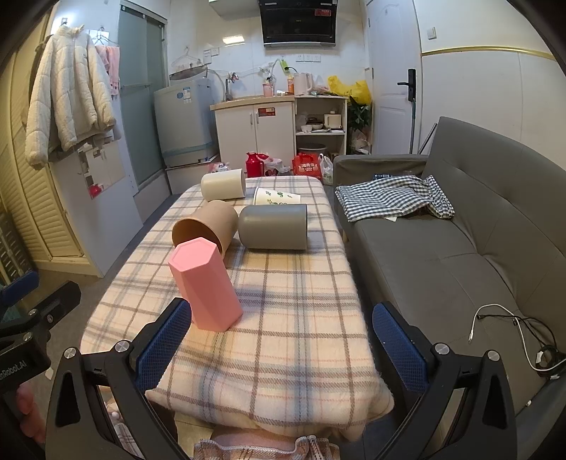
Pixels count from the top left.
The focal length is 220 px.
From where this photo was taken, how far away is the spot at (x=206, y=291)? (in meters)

About 0.199 m.

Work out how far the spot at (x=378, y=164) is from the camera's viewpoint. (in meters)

The spot at (x=378, y=164) sits about 1.018 m away.

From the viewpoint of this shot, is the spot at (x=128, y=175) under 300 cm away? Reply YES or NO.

YES

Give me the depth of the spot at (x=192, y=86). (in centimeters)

About 141.4 cm.

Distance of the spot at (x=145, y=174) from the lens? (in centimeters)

That's 158.4 cm.

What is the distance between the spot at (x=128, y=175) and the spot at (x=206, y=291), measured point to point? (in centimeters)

Around 166.6 cm.

